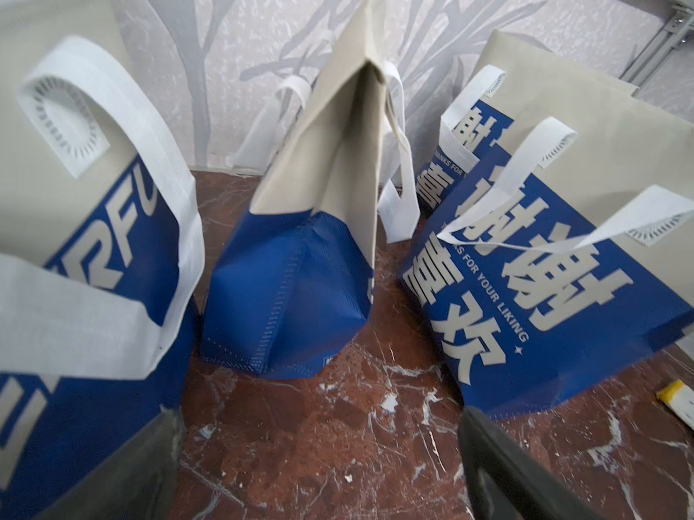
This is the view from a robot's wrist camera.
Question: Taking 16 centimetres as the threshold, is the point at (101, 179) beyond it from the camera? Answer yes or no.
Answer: No

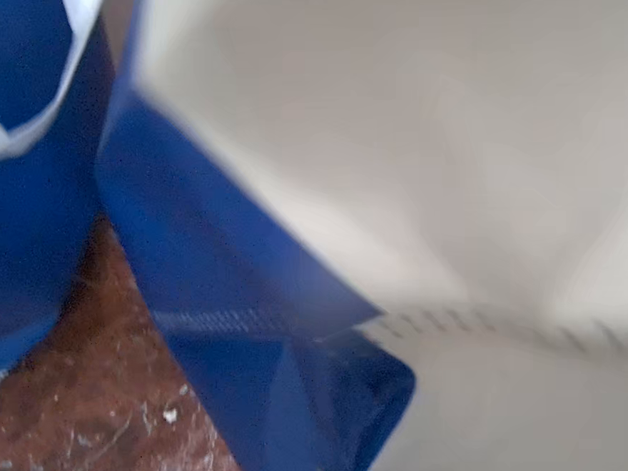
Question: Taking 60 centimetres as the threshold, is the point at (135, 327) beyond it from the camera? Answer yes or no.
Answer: No

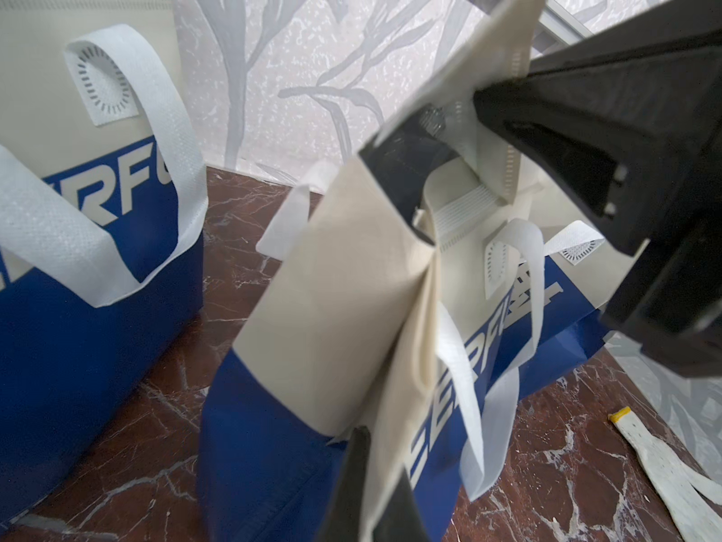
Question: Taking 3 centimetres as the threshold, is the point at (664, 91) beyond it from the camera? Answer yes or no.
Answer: Yes

